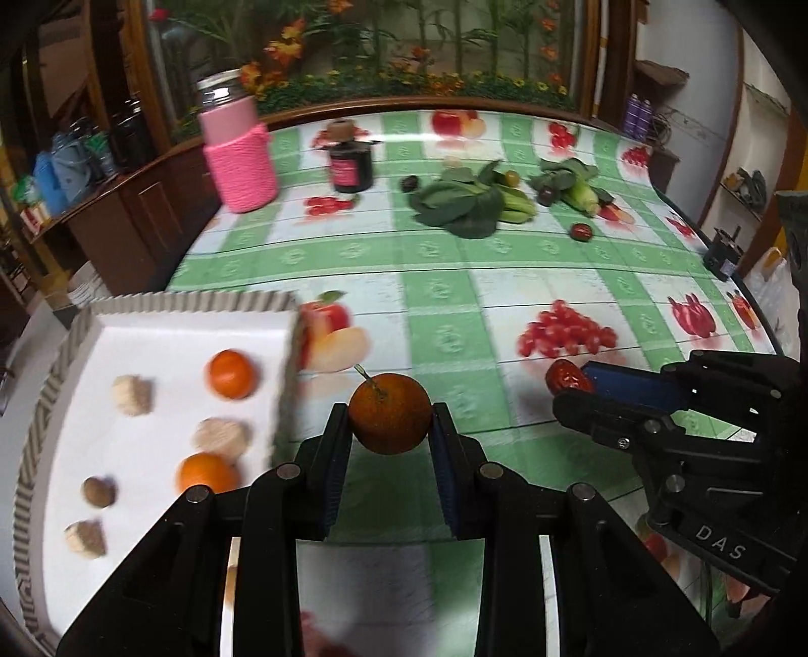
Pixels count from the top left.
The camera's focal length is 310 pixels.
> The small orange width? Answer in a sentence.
In reality, the small orange is 1.2 inches wide.
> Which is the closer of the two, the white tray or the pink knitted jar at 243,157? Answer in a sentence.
Of the pink knitted jar at 243,157 and the white tray, the one nearer the lens is the white tray.
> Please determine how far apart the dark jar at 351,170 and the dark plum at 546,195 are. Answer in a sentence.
A straight line from the dark jar at 351,170 to the dark plum would be 9.4 inches long.
